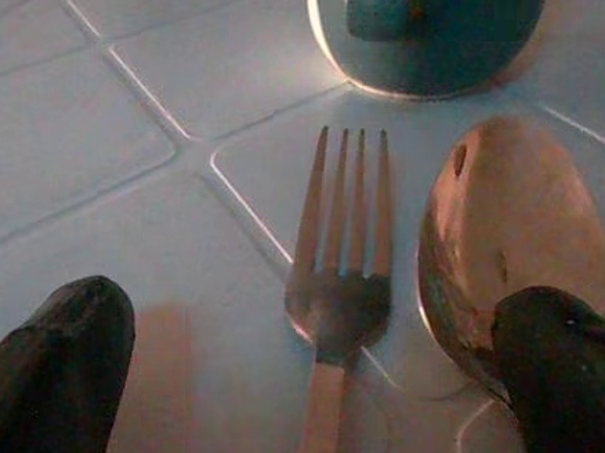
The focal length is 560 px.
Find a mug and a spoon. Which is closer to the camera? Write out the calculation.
Mug: pixel (419, 25), depth ≈ 15.0 cm
Spoon: pixel (517, 270), depth ≈ 10.9 cm
Compare the depths: 10.9 < 15.0
Closer: spoon
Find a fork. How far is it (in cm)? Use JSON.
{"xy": [336, 305], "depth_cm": 11.9}
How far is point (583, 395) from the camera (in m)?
0.07
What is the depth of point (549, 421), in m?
0.08
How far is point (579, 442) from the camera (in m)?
0.07
